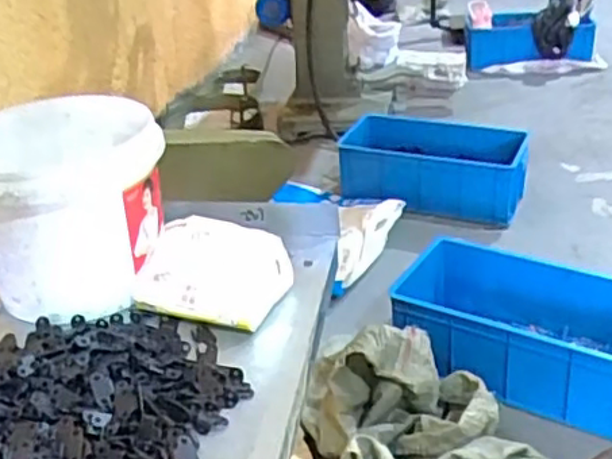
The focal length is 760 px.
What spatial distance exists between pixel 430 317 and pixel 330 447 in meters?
0.449

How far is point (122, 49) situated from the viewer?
2.776 meters

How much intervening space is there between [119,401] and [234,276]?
0.153 m

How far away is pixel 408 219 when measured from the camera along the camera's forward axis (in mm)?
2397

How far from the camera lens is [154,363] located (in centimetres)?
61.1

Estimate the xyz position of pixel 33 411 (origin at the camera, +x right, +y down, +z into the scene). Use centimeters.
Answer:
(-20.2, 13.4, 56.5)

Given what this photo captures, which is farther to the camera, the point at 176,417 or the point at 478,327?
the point at 478,327

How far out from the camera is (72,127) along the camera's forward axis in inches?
29.31

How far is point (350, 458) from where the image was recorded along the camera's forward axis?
4.451 ft

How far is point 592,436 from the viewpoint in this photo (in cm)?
161.0

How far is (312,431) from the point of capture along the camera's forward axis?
1534 mm

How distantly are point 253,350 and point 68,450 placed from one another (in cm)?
16.4

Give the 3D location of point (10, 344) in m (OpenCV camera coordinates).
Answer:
(-0.256, 0.100, 0.658)

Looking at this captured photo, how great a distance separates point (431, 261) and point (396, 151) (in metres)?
0.693

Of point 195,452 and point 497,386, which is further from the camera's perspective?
point 497,386

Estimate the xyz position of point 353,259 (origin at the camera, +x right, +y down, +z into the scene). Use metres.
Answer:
(0.137, 0.088, 2.198)

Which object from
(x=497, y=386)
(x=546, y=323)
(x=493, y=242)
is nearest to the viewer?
(x=497, y=386)

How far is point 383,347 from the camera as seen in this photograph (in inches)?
59.39

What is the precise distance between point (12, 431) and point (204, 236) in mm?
217

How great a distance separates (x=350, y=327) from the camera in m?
2.106

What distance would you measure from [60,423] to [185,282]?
0.164m

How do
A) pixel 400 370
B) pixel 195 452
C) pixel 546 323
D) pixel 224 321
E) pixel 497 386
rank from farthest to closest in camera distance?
pixel 546 323 > pixel 497 386 > pixel 400 370 > pixel 224 321 > pixel 195 452

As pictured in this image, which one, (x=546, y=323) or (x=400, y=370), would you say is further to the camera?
(x=546, y=323)
